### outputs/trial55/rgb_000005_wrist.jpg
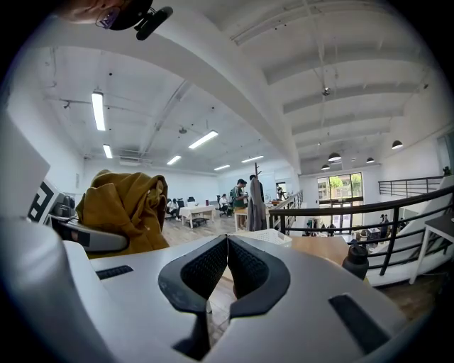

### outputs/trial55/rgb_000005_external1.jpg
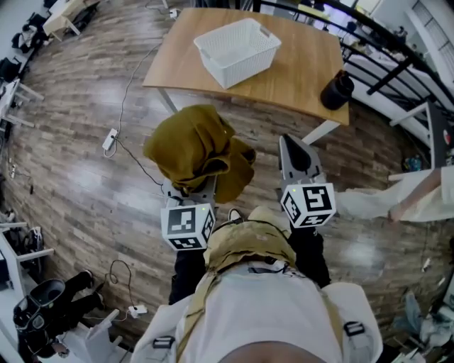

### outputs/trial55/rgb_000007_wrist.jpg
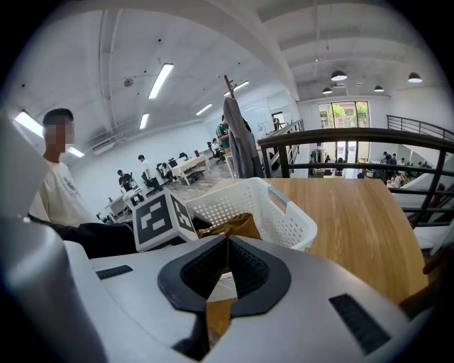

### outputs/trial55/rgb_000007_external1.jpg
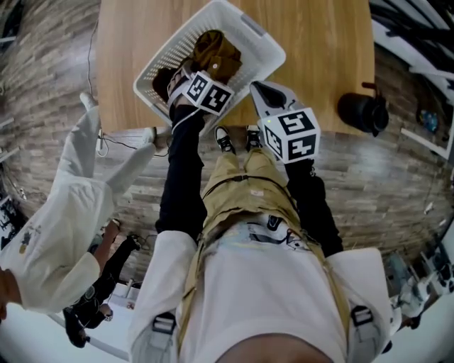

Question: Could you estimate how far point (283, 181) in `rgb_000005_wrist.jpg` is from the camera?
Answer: The depth of point (283, 181) in `rgb_000005_wrist.jpg` is 565cm.

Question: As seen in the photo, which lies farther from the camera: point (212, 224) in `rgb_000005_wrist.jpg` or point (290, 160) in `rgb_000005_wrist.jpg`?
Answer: Looking at point (212, 224) in `rgb_000005_wrist.jpg` and point (290, 160) in `rgb_000005_wrist.jpg`, the one further back is point (212, 224) in `rgb_000005_wrist.jpg`.

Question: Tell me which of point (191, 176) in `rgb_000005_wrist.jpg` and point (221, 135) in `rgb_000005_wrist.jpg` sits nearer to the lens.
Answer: In the comparison between point (191, 176) in `rgb_000005_wrist.jpg` and point (221, 135) in `rgb_000005_wrist.jpg`, the closer to the camera is point (221, 135) in `rgb_000005_wrist.jpg`.

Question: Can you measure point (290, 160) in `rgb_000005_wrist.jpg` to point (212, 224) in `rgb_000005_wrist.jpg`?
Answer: Point (212, 224) in `rgb_000005_wrist.jpg` lies at a distance from point (290, 160) in `rgb_000005_wrist.jpg` of about 361cm.

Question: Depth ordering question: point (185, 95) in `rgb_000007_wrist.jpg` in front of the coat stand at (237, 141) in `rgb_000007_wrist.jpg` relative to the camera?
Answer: no

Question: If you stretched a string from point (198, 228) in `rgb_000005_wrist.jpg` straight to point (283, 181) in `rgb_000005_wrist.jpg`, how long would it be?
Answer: Going straight from point (198, 228) in `rgb_000005_wrist.jpg` to point (283, 181) in `rgb_000005_wrist.jpg` covers 494cm.

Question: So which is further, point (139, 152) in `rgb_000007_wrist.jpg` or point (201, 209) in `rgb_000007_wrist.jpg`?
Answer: Between point (139, 152) in `rgb_000007_wrist.jpg` and point (201, 209) in `rgb_000007_wrist.jpg`, the one lying at greater depth is point (139, 152) in `rgb_000007_wrist.jpg`.

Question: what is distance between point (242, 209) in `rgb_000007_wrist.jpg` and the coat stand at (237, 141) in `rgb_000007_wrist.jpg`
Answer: From point (242, 209) in `rgb_000007_wrist.jpg` to the coat stand at (237, 141) in `rgb_000007_wrist.jpg` it is 76cm.

